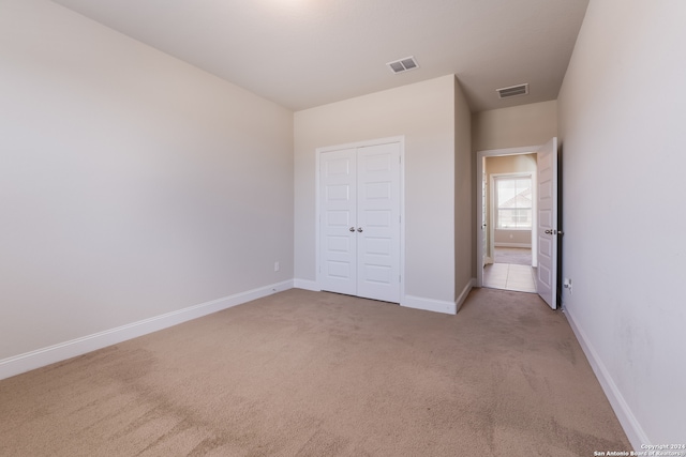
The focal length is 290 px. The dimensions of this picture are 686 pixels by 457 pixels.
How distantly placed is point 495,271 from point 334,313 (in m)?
4.30

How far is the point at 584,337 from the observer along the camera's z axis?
8.02 ft

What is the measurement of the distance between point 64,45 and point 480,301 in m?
5.05

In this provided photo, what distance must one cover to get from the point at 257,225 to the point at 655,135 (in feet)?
12.5

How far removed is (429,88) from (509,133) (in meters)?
1.81

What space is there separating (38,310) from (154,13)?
8.29 ft

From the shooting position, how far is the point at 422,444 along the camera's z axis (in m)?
1.44

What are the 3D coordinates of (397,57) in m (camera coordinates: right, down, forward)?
(0.57, -1.80, 3.07)

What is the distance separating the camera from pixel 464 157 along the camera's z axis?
4.05 m

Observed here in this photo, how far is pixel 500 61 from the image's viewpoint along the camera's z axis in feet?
10.3

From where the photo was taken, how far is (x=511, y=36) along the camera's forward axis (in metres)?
2.71

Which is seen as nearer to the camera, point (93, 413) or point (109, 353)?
point (93, 413)

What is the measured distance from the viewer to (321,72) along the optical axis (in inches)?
134

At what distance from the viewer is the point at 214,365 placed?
2236mm

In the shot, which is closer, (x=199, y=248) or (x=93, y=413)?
(x=93, y=413)

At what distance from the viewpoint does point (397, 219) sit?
3857 mm

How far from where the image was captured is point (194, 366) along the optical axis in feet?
7.29

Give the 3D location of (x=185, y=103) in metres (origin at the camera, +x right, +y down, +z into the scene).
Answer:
(-1.71, -1.37, 3.19)

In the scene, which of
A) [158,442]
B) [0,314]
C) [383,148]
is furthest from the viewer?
[383,148]

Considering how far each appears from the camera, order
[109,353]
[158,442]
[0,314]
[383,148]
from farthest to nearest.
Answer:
[383,148], [109,353], [0,314], [158,442]

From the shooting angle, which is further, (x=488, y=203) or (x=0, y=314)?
(x=488, y=203)

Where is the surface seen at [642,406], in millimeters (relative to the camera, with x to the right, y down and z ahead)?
(1398, 830, 1363)

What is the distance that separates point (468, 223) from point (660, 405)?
3407mm
